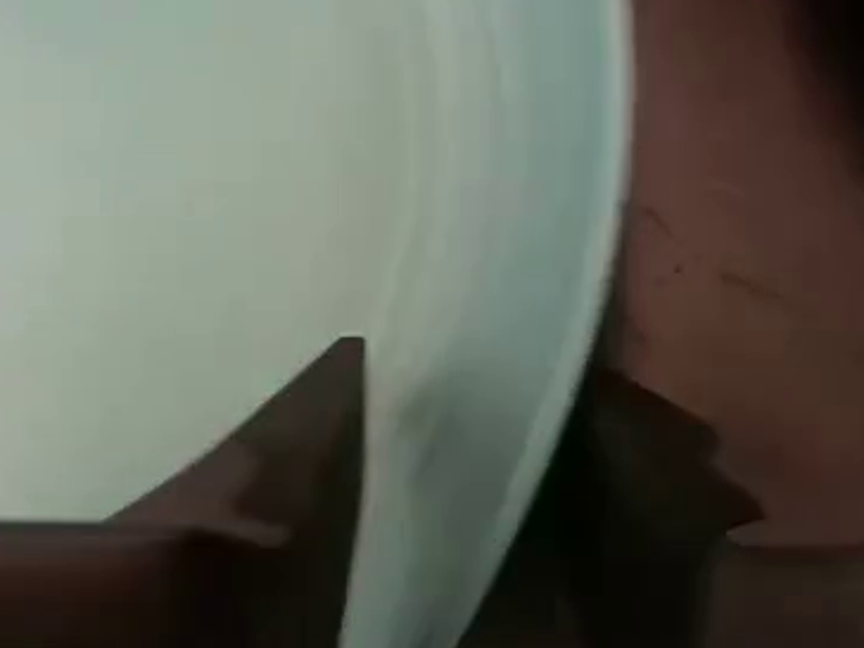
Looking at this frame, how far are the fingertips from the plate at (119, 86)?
3.7 in
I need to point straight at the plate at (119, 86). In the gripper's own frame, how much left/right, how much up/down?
2.5 in to the left, then 1.2 in up
